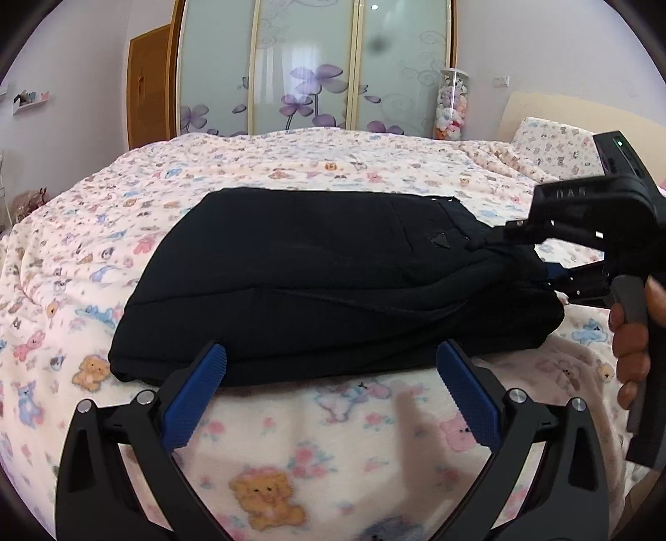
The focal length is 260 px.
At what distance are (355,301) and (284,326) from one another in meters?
0.04

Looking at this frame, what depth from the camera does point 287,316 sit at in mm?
118

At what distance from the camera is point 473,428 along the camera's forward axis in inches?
2.61

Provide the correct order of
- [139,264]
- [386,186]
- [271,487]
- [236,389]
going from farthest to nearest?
[386,186] > [139,264] > [236,389] > [271,487]

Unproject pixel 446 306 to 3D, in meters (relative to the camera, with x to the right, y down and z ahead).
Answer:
(0.063, 0.019, 0.130)

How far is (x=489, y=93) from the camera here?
1242 millimetres

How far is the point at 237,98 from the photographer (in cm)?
168.1

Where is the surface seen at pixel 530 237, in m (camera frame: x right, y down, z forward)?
(0.135, -0.024, 0.135)

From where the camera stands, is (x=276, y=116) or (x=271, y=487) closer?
(x=271, y=487)

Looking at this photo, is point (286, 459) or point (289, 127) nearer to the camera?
point (286, 459)

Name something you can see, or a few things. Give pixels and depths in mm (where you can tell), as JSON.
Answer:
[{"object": "bed", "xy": [291, 162], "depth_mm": 515}, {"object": "pillow", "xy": [554, 146]}]

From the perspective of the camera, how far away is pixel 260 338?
11.4cm

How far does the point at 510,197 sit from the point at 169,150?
1.06 metres

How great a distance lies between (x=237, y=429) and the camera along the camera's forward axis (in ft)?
0.34

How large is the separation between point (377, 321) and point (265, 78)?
2.26 metres

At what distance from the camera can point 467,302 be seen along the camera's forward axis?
0.14 metres

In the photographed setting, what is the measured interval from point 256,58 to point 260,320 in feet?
7.59

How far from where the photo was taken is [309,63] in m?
1.56
